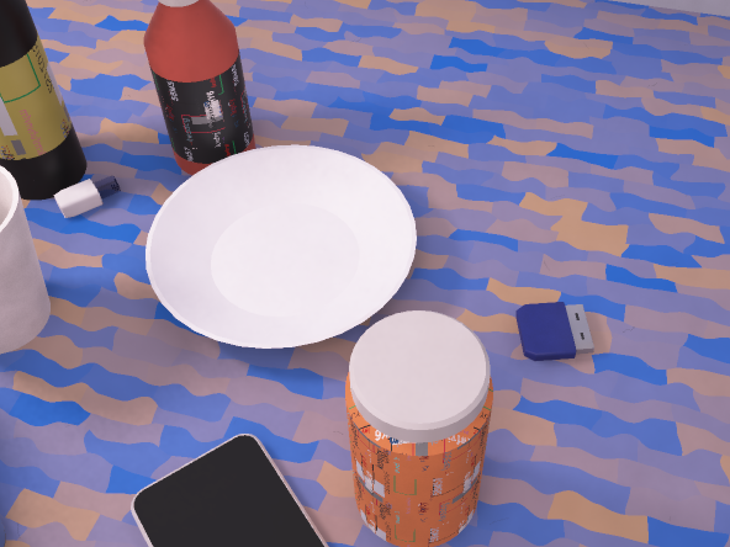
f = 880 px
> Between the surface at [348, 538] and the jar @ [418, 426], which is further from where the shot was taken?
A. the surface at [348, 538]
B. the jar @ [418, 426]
A. the surface at [348, 538]
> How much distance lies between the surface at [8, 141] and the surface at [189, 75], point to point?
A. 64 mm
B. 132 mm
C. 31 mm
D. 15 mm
B. 132 mm
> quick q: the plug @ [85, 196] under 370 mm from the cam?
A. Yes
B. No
B. No
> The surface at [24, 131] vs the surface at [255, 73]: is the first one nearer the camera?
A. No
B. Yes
B. Yes
